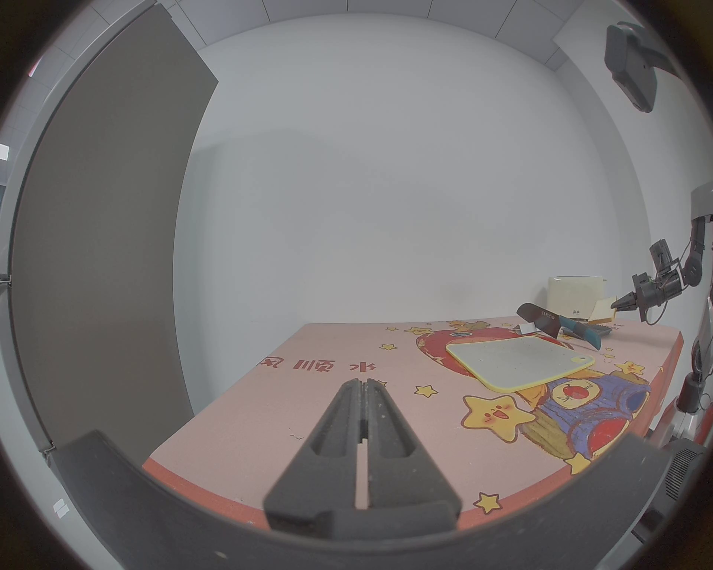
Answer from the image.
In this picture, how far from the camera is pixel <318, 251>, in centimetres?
Around 64.5 cm
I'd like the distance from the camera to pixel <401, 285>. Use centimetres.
Around 64.8 cm
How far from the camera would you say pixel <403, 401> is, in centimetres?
Around 21.0 cm
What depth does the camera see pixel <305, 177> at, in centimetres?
Around 63.8 cm
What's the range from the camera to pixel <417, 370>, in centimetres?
Around 28.9 cm
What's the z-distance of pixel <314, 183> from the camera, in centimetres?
Around 63.9 cm
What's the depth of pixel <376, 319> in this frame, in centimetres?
Around 64.9 cm
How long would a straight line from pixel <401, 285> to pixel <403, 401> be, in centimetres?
Around 46.9 cm
